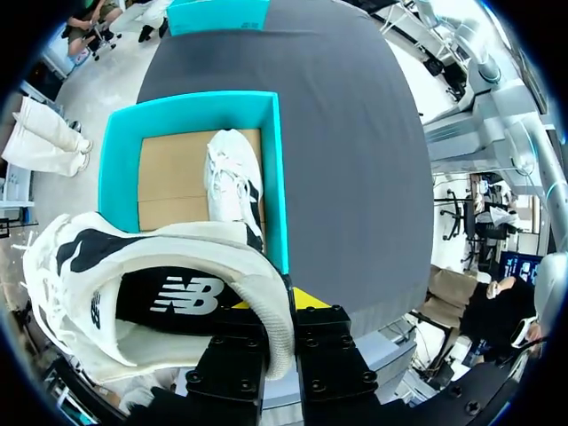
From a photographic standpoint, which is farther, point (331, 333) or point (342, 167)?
point (342, 167)

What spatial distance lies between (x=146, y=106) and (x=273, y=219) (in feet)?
0.957

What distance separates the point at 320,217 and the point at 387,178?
0.255 metres

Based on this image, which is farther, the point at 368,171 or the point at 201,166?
the point at 368,171

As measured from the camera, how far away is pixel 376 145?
18.56 inches

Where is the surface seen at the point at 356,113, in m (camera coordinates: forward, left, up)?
(0.452, -0.214, 0.303)

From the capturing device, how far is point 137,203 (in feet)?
1.027

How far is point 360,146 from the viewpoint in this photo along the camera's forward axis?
1.496ft

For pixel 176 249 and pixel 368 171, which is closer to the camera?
pixel 176 249

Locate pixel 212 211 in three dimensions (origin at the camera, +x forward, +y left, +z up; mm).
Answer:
(278, 109, 9)

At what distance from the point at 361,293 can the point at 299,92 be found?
0.574 meters

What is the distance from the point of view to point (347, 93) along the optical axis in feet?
1.459

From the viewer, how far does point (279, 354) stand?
7.1 centimetres

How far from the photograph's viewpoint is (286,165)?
0.404 metres

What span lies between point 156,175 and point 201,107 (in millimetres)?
176

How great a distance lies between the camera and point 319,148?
424 mm

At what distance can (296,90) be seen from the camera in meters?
0.405
